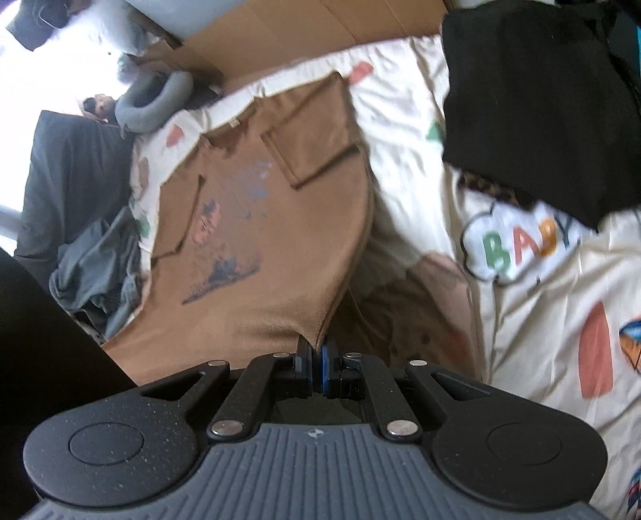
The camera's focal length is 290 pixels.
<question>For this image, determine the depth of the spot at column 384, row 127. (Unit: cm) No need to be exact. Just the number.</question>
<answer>41</answer>
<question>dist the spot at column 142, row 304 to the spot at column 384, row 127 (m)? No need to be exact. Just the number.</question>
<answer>0.66</answer>
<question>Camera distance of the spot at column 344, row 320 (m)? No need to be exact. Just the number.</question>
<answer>0.36</answer>
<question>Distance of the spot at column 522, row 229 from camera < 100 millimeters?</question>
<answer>nope</answer>
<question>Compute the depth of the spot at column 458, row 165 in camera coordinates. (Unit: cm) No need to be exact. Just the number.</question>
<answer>30</answer>
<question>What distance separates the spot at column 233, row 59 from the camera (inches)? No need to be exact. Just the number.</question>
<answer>28</answer>
